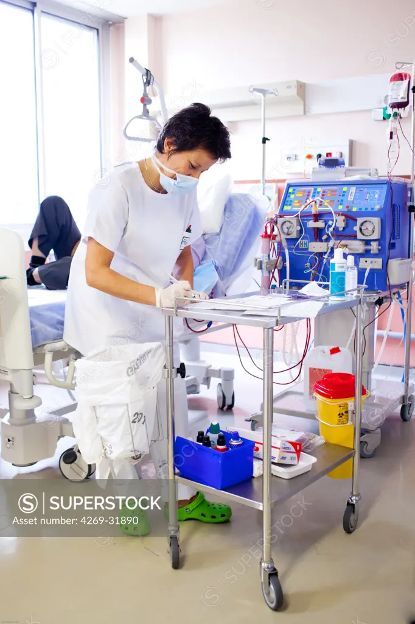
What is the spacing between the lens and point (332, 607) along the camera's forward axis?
1.59 m

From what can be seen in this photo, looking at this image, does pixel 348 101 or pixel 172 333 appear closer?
pixel 172 333

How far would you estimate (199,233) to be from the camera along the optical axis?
2352mm

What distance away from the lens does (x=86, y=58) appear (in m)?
5.18

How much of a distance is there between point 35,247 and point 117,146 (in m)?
2.22

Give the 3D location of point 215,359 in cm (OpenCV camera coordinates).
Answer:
(6, 36, 443)

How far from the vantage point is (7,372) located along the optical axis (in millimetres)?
2201

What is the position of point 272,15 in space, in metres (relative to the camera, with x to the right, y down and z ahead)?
(0.49, -2.23, 4.41)

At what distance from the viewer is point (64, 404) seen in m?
3.40

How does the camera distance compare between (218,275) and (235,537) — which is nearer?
(235,537)

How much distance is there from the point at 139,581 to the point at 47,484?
79 cm

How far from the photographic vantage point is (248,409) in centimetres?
334

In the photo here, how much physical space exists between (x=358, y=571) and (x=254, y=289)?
2.76m

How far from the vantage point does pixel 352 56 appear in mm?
4074

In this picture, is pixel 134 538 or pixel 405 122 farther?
pixel 405 122

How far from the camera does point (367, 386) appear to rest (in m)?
2.88

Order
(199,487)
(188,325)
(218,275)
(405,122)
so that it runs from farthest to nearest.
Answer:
(405,122) → (218,275) → (188,325) → (199,487)

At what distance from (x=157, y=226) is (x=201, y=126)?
39 cm

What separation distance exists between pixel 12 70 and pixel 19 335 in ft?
10.4

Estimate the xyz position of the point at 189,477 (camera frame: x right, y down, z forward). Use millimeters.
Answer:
(-55, 502, 1784)

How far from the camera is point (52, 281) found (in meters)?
2.74

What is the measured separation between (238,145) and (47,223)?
1.78 meters

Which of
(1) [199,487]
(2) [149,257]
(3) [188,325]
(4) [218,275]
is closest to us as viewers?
(1) [199,487]
